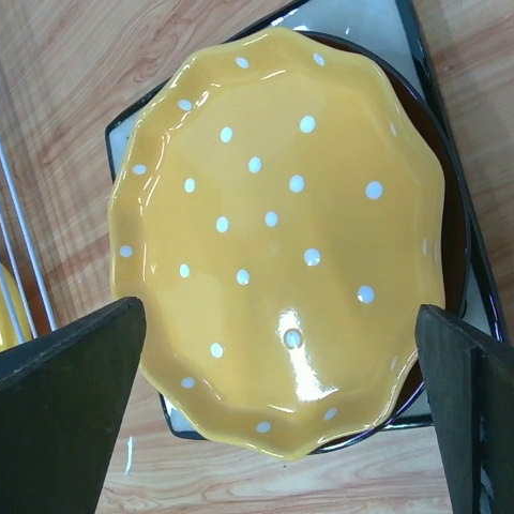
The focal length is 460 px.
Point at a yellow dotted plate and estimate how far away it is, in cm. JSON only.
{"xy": [274, 245], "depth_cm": 22.1}
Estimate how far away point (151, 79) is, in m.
0.309
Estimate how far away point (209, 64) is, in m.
0.225
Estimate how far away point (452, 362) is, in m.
0.113
